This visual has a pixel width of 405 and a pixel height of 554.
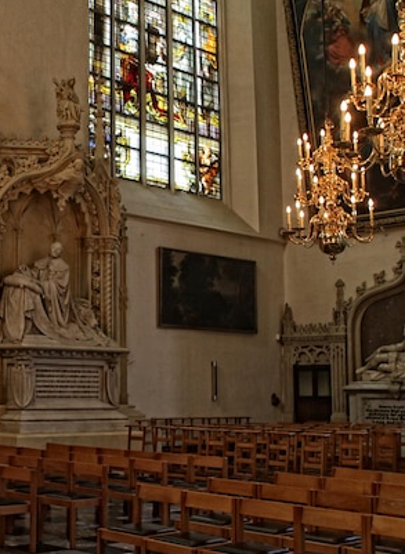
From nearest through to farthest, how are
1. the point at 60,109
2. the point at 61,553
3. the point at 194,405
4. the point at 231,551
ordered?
the point at 231,551 < the point at 61,553 < the point at 60,109 < the point at 194,405

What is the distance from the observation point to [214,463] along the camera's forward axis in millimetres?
8455

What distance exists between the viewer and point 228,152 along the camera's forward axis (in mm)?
20226

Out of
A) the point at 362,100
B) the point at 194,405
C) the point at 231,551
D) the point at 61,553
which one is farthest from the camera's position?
the point at 194,405

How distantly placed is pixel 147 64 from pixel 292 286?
5689 millimetres

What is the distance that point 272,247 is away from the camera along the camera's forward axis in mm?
20138

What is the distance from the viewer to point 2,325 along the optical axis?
1469cm

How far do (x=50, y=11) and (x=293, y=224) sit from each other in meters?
6.83

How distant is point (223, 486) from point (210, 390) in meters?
11.9

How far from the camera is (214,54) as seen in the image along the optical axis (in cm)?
2052

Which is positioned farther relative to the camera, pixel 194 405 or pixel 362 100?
pixel 194 405

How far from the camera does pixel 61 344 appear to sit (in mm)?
14959

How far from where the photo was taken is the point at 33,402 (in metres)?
14.6

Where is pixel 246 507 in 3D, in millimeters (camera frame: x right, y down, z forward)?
(279, 1452, 5825)

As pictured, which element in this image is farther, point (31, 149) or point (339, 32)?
point (339, 32)

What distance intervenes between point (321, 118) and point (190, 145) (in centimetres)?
285

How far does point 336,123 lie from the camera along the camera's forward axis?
18973mm

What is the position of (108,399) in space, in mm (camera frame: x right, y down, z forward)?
(-1582, 2071, 15598)

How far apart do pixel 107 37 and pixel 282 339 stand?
730 centimetres

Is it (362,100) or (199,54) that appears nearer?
(362,100)

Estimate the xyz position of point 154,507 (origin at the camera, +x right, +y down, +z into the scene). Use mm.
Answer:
(-524, 2506, 10068)

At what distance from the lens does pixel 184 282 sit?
18140 millimetres

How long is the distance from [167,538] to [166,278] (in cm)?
1179
